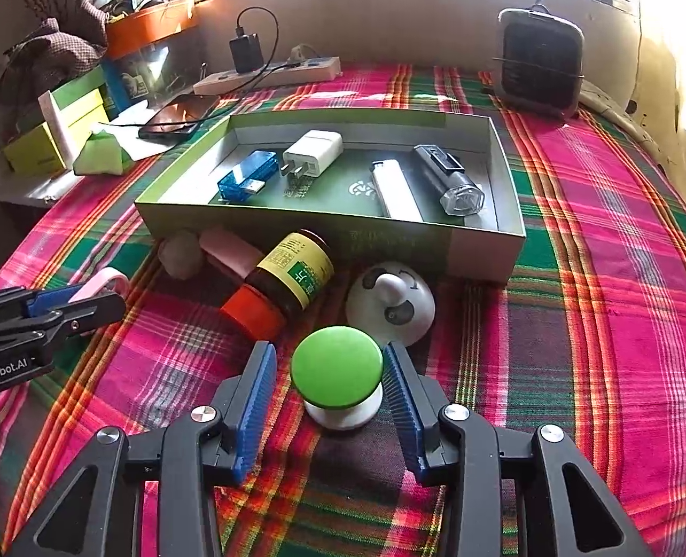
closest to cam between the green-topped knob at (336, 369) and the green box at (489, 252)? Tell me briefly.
The green-topped knob is nearer the lens.
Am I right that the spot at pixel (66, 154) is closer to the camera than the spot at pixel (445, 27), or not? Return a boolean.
True
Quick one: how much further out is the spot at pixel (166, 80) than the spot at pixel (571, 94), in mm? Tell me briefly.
My estimate is 250mm.
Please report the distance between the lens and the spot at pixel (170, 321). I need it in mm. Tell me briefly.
171mm, roughly.
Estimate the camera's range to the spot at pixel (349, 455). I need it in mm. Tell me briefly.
It's 119mm away.
